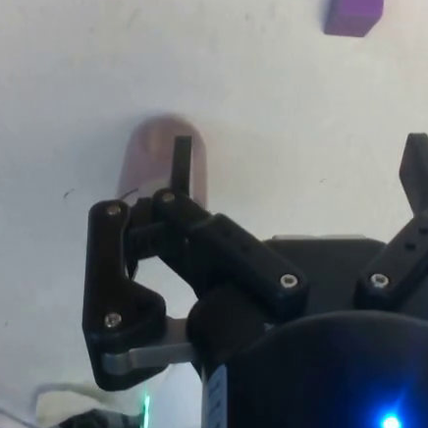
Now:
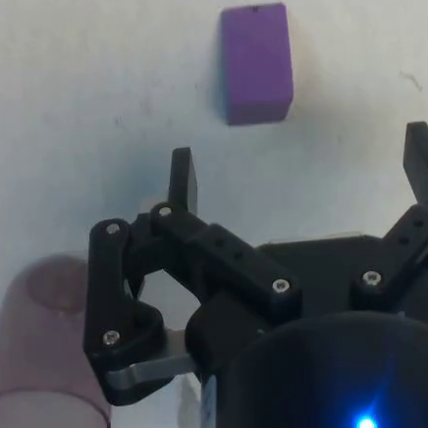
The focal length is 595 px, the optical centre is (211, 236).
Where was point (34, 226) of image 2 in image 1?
[161, 86]
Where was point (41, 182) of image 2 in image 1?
[178, 52]
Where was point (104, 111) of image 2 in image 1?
[239, 5]
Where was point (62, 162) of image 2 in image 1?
[197, 39]
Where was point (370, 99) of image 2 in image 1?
[425, 32]
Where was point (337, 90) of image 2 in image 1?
[404, 21]
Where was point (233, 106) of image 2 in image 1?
[336, 16]
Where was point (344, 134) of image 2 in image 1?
[400, 55]
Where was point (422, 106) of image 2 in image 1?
out of view
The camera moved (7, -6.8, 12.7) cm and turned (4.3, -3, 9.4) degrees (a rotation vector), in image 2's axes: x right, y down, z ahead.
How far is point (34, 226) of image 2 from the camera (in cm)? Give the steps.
Same point in image 1: (161, 86)
Lens distortion: small
Corrected for the turn = (161, 86) rotated by (-4.3, 3, -9.4) degrees = (173, 140)
Disparity in x = 173 - 34 = 139 px
Pixels from centre = 173 - 211 = -38 px
Depth = (focal length · move right - pixels from centre · move ahead) / disparity = (595 · 7 - (-38) · 12.7) / 139 = (4165 - (-482.6)) / 139 = 4647.6 / 139 = 33.4 cm
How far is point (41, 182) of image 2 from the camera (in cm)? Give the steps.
Same point in image 1: (178, 52)
Lens distortion: small
Corrected for the turn = (178, 52) rotated by (-4.3, 3, -9.4) degrees = (184, 105)
Disparity in x = 184 - 41 = 143 px
Pixels from centre = 184 - 211 = -27 px
Depth = (focal length · move right - pixels from centre · move ahead) / disparity = (595 · 7 - (-27) · 12.7) / 143 = (4165 - (-342.9)) / 143 = 4507.9 / 143 = 31.5 cm
